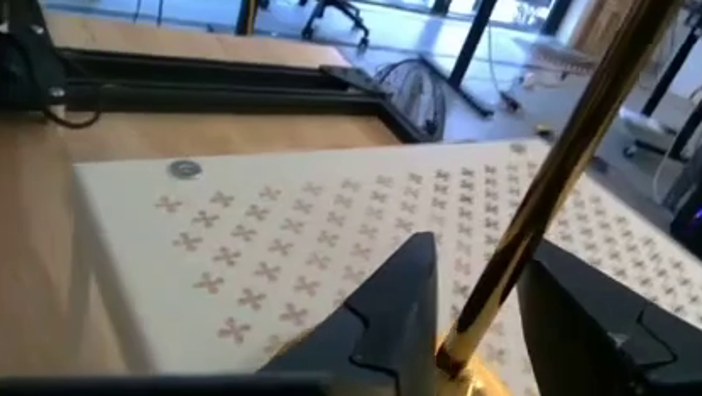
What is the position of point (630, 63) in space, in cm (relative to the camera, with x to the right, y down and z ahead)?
(3.7, -1.8, 6.7)

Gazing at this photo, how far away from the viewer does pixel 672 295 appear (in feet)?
0.679

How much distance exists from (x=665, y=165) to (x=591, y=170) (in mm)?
666

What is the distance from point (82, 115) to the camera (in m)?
0.461

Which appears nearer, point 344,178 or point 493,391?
point 493,391

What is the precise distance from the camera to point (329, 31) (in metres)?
3.378

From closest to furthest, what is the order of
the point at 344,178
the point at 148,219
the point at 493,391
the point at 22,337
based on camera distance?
the point at 493,391, the point at 148,219, the point at 344,178, the point at 22,337

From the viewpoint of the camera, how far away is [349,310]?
7.4 centimetres

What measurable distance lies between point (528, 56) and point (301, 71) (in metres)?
4.215

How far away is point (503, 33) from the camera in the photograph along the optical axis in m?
4.710

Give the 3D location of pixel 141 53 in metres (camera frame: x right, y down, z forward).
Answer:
(-0.194, -0.137, 0.539)

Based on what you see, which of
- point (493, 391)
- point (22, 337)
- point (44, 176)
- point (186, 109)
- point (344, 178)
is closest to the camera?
point (493, 391)

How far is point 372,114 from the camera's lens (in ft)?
2.061

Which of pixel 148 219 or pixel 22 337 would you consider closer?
pixel 148 219

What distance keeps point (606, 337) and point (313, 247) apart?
114 mm

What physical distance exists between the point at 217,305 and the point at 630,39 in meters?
0.112

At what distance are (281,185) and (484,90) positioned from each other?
3400 millimetres

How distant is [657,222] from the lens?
2605mm

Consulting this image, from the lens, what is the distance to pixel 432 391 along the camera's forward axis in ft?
0.333

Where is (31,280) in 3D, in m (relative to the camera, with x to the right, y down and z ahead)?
(-0.170, 0.043, 0.327)

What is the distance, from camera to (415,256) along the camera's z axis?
9.2cm

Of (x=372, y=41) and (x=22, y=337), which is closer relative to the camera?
(x=22, y=337)

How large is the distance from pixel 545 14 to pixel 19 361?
5.374 metres
